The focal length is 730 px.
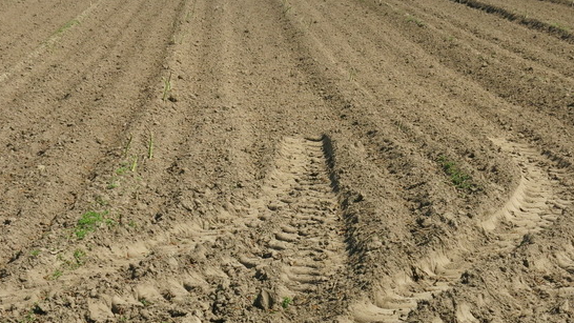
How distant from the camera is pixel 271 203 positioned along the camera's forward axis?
7.65m

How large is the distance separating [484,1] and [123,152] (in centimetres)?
1873

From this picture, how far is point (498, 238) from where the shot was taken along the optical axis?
22.1 feet

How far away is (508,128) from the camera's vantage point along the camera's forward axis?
34.0 ft

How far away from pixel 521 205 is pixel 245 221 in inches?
111

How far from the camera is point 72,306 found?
5.42m

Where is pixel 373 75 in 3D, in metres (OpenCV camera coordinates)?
(1.61, -1.61, 13.62)

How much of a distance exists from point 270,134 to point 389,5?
49.5ft

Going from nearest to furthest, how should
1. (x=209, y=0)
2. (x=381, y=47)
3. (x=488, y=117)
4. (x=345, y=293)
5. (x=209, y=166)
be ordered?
(x=345, y=293)
(x=209, y=166)
(x=488, y=117)
(x=381, y=47)
(x=209, y=0)

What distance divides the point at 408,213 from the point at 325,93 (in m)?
5.35

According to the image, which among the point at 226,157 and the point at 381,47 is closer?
the point at 226,157

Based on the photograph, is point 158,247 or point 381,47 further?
point 381,47

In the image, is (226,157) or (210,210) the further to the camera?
(226,157)

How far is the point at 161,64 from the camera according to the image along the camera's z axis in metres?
14.3

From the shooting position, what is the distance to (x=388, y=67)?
14.4 metres

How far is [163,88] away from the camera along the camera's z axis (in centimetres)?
1183

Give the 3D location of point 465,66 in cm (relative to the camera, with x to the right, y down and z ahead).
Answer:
(353, -188, 1457)

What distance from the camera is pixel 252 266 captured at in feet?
20.5

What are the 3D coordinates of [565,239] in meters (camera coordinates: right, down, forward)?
(2.48, 0.69, 6.63)

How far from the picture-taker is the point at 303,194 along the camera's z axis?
7.92 metres

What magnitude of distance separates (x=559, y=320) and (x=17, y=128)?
7599 millimetres

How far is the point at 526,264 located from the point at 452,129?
13.3 ft

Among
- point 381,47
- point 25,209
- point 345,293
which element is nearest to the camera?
point 345,293
